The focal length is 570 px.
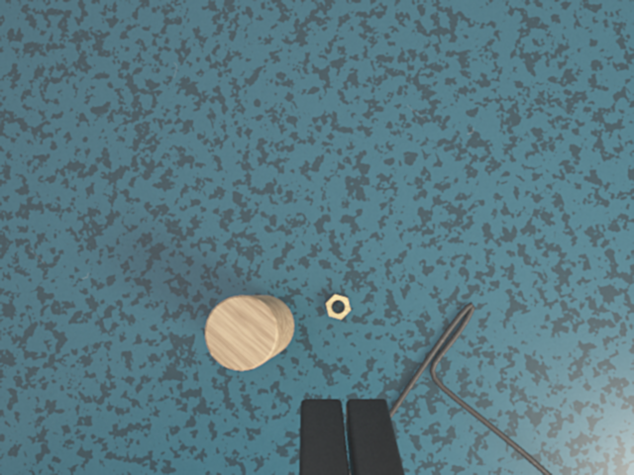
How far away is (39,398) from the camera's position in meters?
0.436

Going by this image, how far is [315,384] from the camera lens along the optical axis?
41.9 centimetres

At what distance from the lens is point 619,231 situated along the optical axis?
16.19 inches

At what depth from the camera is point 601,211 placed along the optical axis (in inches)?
16.29

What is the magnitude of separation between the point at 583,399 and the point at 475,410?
75 millimetres

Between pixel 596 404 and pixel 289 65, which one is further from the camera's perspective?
pixel 289 65

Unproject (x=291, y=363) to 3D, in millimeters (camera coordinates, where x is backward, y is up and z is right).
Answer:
(-422, -94, -19)

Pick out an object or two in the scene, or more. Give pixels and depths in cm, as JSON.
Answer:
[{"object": "nut", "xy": [332, 312], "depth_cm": 41.5}, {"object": "cylinder", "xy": [248, 331], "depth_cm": 34.7}]

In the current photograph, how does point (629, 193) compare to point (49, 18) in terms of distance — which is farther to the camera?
point (49, 18)

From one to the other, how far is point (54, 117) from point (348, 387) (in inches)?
12.38

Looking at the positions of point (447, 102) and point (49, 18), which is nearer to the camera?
point (447, 102)

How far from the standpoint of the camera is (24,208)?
452mm

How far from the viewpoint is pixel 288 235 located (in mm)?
432

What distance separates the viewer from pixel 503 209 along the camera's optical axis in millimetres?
420

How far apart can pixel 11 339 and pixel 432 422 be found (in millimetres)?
326

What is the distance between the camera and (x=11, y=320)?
0.444 m

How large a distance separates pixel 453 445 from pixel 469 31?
1.013 feet

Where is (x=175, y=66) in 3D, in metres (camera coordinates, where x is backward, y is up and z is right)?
(-0.453, 0.136, -0.112)
